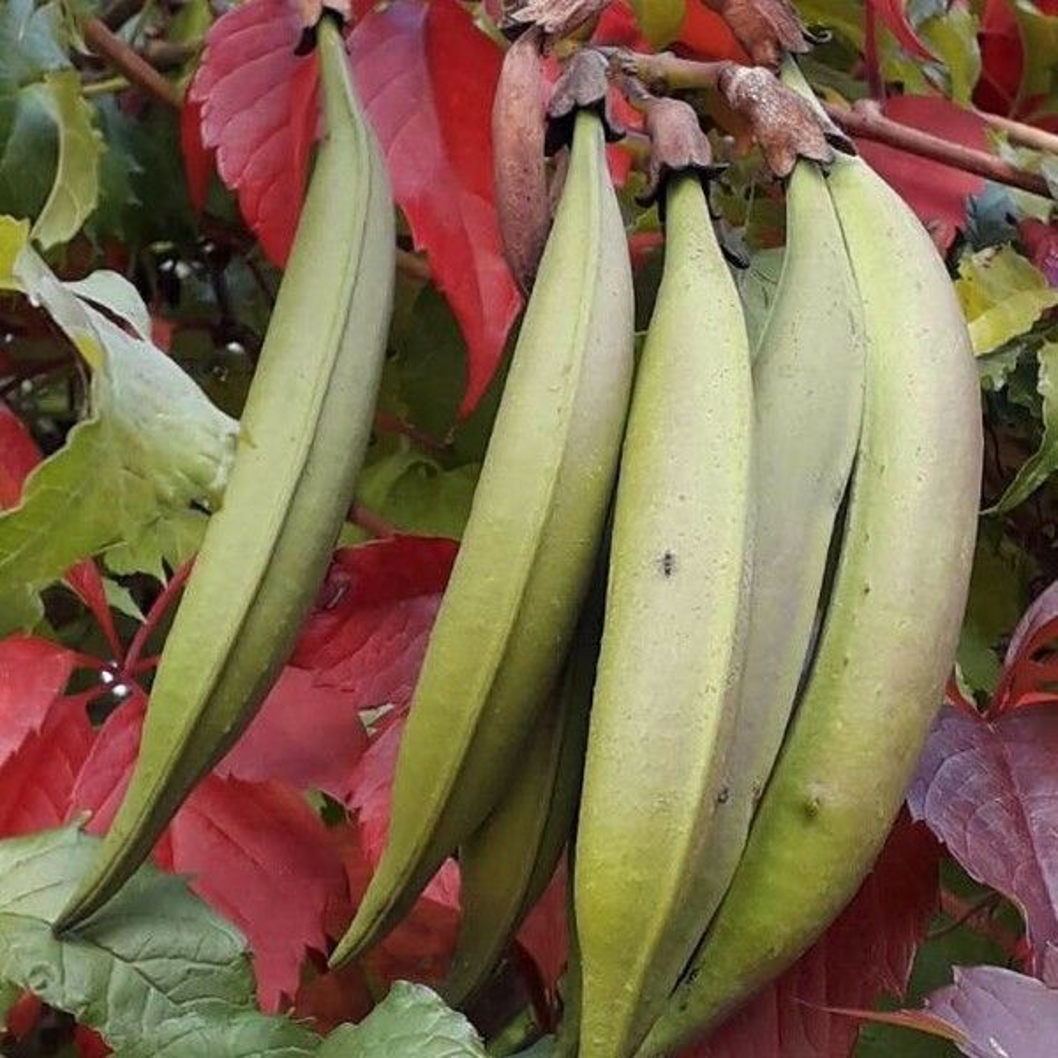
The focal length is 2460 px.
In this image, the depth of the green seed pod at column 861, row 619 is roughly 36.2 cm.
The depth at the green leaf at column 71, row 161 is 51.3 cm.
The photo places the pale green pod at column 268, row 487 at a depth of 38.1 cm.
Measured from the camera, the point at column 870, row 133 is 49.3 cm away.
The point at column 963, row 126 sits 50.8 cm from the camera.
